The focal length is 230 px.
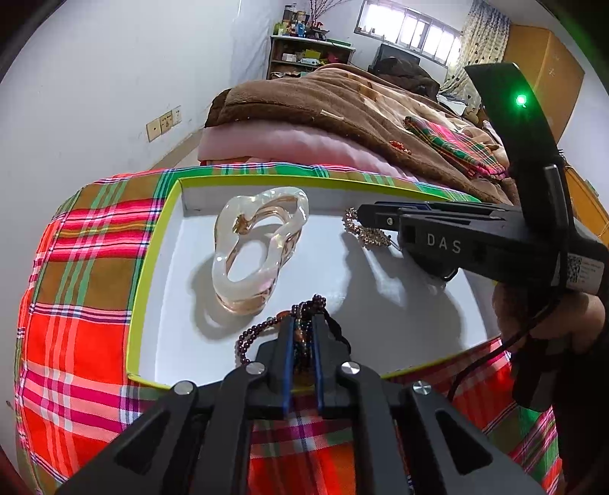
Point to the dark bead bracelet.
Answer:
[251, 335]

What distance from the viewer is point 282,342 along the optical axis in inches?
3.69

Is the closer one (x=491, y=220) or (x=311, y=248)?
(x=491, y=220)

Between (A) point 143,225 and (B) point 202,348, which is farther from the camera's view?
(A) point 143,225

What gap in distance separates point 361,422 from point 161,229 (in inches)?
6.03

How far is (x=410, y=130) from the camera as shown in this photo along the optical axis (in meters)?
0.57

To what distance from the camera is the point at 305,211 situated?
150 mm

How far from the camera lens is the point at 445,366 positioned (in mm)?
139

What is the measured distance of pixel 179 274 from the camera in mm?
149

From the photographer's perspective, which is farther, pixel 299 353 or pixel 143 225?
pixel 143 225

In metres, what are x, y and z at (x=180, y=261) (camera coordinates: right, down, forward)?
(-0.087, 0.000, 0.155)

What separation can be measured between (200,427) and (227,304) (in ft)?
0.25

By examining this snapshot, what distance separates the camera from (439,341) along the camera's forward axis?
14.9 cm

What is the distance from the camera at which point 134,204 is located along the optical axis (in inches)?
6.90

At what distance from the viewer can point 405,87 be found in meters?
1.48

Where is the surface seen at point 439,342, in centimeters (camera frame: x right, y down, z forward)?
(10.5, 6.1, 14.8)

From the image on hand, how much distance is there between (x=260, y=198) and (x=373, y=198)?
0.11 m

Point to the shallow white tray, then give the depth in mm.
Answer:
[380, 316], 155 mm

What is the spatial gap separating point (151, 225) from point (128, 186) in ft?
0.25
